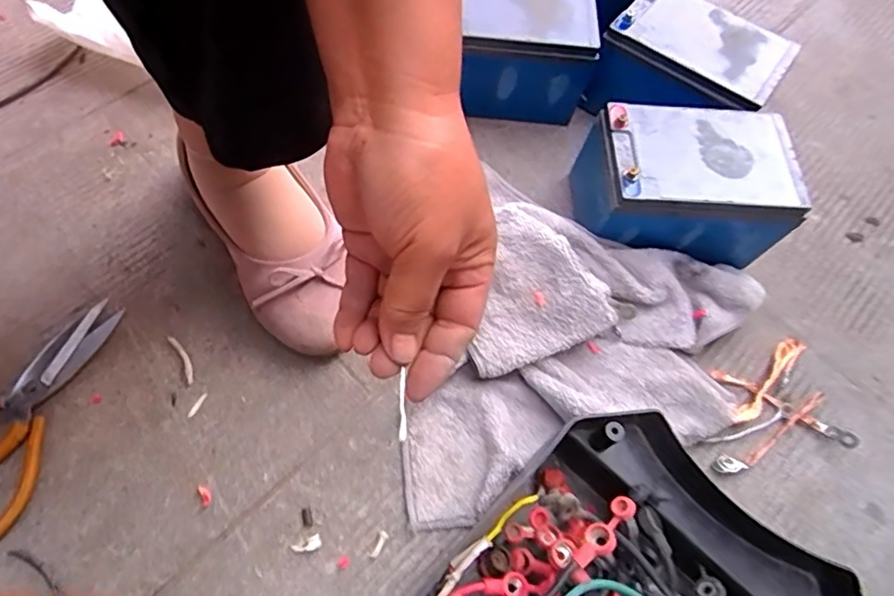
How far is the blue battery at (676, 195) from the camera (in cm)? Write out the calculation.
Opposite edges: (569, 180), (809, 197)
Physical size ~ 21.3 cm
Apparent size = sqrt((809 - 569)**2 + (197 - 180)**2) = 241 px
Focal length ~ 590 px
Depth = focal length * physical size / apparent size = 590 * 21.3 / 241 = 52.1 cm
